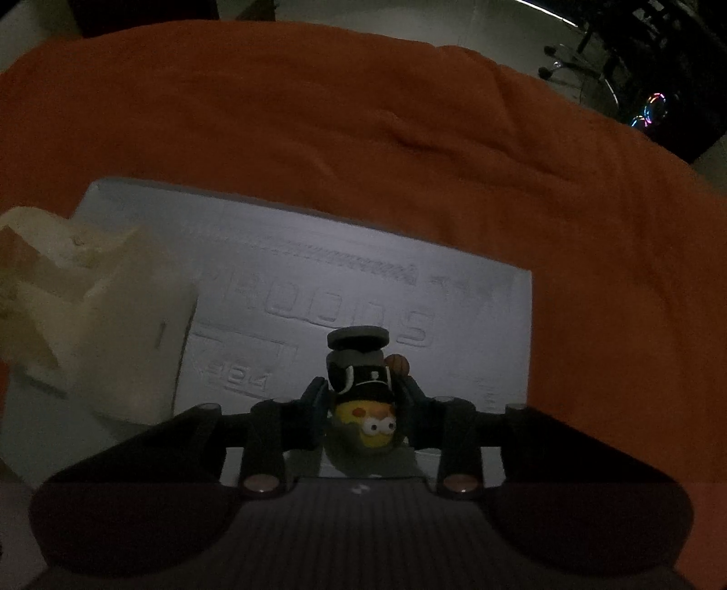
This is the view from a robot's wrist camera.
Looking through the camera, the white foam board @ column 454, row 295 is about 7.1 in away.
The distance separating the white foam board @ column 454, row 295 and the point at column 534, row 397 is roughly 3.0 in.
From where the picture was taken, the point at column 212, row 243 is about 6.7 in away.
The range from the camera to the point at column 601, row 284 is 7.8 in.
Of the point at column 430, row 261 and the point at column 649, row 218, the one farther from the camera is the point at column 649, row 218.
